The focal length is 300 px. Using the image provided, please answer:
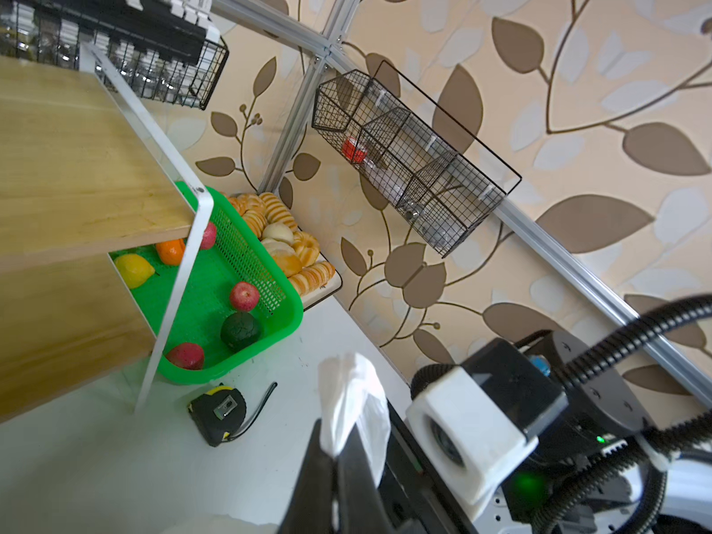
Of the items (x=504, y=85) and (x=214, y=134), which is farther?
(x=214, y=134)

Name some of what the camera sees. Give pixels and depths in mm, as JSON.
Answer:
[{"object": "green basket", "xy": [248, 268], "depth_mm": 609}, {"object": "tape measure", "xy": [217, 414], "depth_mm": 422}]

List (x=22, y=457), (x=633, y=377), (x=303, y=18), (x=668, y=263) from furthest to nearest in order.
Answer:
(x=303, y=18), (x=633, y=377), (x=668, y=263), (x=22, y=457)

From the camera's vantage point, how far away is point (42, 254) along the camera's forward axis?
15.1 centimetres

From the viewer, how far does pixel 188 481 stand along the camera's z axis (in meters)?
0.382

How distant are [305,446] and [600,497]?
40.2 cm

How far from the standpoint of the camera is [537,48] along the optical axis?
512 mm

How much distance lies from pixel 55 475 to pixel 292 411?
1.014 ft

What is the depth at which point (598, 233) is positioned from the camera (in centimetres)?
53.0

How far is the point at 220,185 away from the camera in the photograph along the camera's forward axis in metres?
0.754

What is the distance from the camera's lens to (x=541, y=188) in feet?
1.813

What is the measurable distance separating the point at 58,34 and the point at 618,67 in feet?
2.285

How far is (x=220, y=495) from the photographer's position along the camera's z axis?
39.2 centimetres

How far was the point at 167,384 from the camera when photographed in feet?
1.430

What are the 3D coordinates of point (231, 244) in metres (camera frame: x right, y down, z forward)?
(-0.272, -0.046, 0.625)

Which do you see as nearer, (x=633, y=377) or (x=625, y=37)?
(x=625, y=37)

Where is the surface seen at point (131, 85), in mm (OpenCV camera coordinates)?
(-248, -186, 310)

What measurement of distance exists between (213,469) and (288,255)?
0.411 m
